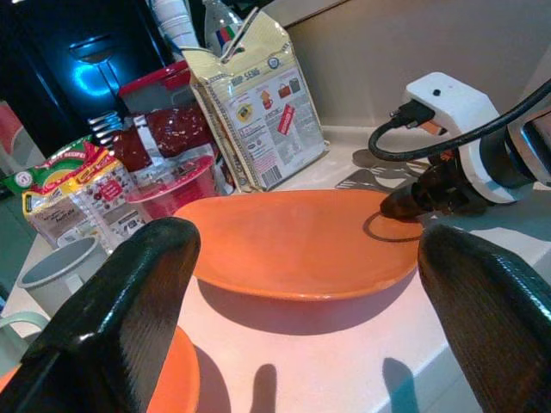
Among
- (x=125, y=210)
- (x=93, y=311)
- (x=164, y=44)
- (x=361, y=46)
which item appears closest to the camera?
(x=93, y=311)

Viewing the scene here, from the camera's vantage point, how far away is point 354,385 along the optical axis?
0.674 ft

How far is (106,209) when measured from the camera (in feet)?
1.647

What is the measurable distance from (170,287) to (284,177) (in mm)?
451

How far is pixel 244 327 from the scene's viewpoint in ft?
0.904

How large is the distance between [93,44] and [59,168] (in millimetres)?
223

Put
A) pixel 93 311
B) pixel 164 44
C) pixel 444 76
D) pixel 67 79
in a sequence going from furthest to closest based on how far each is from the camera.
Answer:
pixel 164 44
pixel 67 79
pixel 444 76
pixel 93 311

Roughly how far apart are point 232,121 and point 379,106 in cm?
19.9

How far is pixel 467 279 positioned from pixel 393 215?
0.824 ft

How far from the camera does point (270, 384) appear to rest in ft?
0.734

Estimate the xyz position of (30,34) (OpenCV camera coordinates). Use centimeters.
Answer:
(-38.7, -26.6, 54.3)

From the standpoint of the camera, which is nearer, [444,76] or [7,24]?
[444,76]

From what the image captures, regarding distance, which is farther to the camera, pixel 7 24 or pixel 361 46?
pixel 7 24

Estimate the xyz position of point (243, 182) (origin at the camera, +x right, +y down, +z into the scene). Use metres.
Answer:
(-0.056, -0.035, 0.545)

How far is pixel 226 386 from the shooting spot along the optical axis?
233 millimetres

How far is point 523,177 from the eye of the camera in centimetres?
23.5

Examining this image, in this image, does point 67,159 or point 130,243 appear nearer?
point 130,243

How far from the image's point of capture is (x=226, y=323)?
0.939ft

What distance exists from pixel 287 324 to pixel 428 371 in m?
0.099

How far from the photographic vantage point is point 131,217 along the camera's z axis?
1.716ft

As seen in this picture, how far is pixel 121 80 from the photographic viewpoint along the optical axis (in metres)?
0.618

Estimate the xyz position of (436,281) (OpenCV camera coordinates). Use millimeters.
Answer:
(41, 20, 90)

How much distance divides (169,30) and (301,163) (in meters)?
0.365
